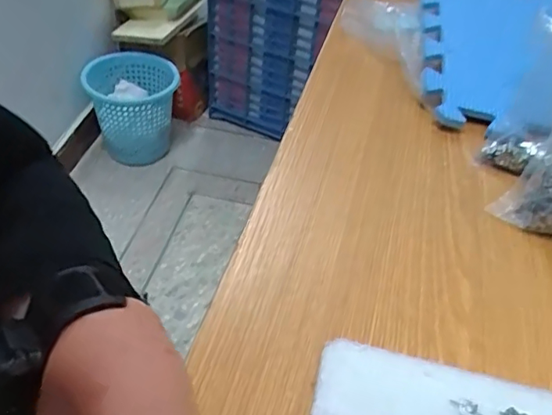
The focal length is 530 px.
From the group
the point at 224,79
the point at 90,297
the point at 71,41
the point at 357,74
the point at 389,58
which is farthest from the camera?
the point at 224,79

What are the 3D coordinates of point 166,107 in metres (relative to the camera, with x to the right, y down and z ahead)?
(-0.349, -0.319, 1.711)

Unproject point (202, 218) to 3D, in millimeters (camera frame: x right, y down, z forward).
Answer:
(-214, 33, 1548)

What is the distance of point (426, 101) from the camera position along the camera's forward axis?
1.689 feet

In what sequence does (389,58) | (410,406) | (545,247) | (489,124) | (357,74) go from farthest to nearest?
(357,74) → (389,58) → (489,124) → (545,247) → (410,406)

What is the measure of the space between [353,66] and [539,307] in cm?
37.4

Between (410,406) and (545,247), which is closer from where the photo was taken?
(410,406)

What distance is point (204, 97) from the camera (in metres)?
1.948

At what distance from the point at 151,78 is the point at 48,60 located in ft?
1.005

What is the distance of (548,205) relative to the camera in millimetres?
380

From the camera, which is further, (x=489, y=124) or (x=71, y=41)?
(x=71, y=41)

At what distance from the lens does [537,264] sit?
1.221ft

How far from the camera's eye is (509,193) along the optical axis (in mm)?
406

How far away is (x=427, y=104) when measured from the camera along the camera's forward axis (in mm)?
519

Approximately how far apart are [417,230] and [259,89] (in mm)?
1589

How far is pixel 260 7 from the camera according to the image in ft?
5.649

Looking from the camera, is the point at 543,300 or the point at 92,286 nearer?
the point at 92,286

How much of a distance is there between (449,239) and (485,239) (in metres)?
0.036

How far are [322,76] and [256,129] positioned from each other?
1260 millimetres

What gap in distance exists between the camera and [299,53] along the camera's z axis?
176.0 centimetres

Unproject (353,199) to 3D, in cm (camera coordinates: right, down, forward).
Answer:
(5.8, -0.6, 39.9)

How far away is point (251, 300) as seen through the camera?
0.323 metres

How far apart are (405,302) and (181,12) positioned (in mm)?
1773
